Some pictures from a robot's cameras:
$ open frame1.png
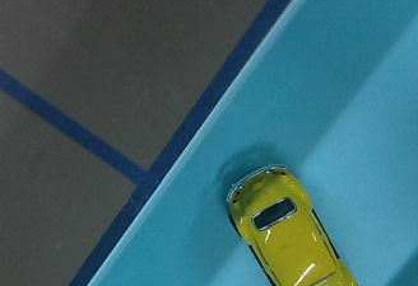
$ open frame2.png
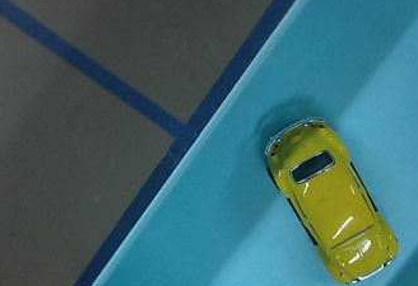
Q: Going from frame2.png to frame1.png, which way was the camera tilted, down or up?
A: up
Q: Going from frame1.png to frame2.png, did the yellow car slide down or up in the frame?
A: up
